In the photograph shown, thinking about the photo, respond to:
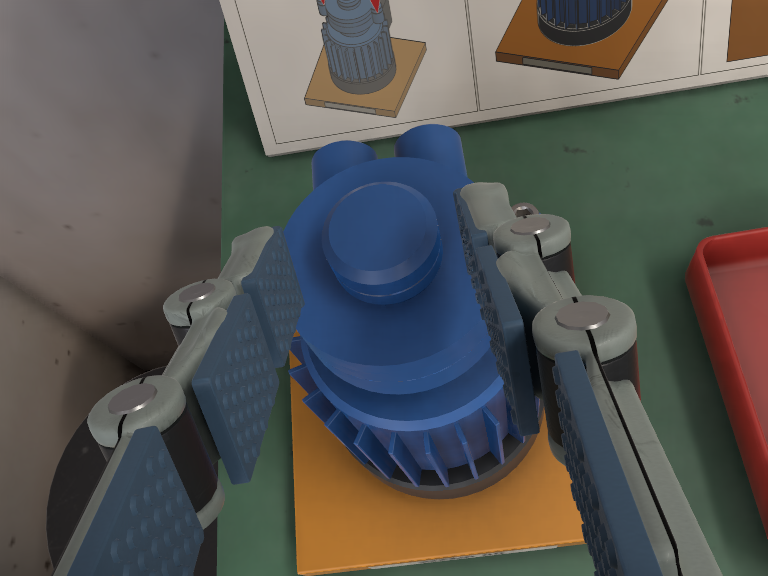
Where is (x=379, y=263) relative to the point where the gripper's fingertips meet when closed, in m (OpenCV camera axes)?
(0.001, -0.006, 0.035)

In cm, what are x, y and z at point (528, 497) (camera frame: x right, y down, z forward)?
(6.9, 10.0, 33.3)

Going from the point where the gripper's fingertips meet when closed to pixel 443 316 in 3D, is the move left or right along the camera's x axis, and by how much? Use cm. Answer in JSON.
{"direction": "right", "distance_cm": 2.1}

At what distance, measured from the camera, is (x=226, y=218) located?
458 millimetres

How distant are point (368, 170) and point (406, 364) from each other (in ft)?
0.24

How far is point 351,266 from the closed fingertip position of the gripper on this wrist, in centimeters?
3.7

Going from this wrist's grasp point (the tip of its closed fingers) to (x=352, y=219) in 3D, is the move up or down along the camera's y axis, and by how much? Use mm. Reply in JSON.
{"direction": "up", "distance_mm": 19}

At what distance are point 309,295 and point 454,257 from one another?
4.8 centimetres

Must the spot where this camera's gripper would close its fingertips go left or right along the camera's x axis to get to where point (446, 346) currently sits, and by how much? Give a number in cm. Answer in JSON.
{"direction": "right", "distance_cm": 2.1}

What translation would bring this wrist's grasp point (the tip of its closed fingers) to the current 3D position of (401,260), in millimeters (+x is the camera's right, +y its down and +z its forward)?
(7, -7, 34)

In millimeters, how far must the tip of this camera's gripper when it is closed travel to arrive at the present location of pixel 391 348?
47

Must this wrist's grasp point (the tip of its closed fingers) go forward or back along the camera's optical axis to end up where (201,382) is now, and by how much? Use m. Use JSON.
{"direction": "back", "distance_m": 0.049}

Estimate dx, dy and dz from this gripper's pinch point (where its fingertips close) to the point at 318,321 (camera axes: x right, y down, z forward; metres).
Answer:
(-0.018, 0.012, 0.050)

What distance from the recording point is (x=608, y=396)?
0.09 m

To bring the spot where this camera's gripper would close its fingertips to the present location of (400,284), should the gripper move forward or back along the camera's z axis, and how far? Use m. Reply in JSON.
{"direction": "forward", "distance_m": 0.037}

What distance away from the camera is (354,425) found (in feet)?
0.93

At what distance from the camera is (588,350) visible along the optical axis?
104 millimetres

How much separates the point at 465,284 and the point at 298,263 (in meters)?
0.06

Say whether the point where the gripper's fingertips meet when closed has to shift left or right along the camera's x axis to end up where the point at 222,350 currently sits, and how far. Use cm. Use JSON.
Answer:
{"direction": "left", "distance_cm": 2.8}

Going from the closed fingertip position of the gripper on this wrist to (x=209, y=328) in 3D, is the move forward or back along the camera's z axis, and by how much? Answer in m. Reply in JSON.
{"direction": "back", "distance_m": 0.032}
